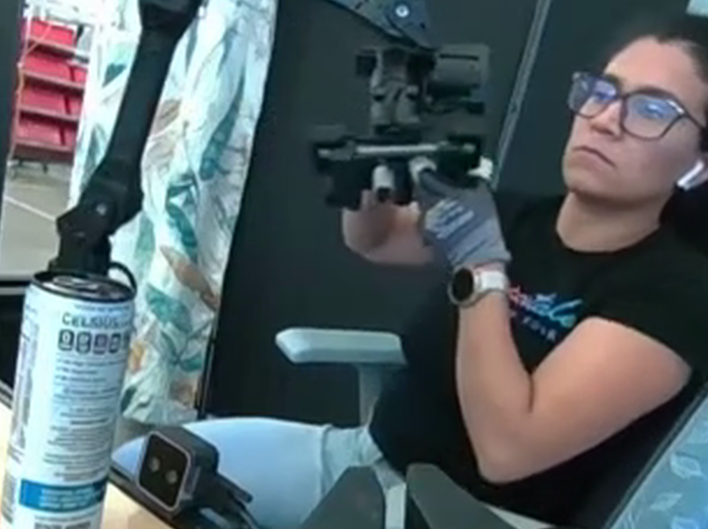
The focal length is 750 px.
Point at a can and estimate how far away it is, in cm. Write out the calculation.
Pixel: (77, 307)
Endpoints: (13, 410), (116, 423)
Size in pixels = sqrt((116 - 13)^2 + (423 - 410)^2) = 104 px
Actual size: about 5.6 cm
Depth = focal length * actual size / size in pixels = 750 * 5.6 / 104 = 40.4 cm
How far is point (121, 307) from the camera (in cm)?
40.6
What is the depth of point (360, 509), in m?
0.09
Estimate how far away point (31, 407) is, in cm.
40.6
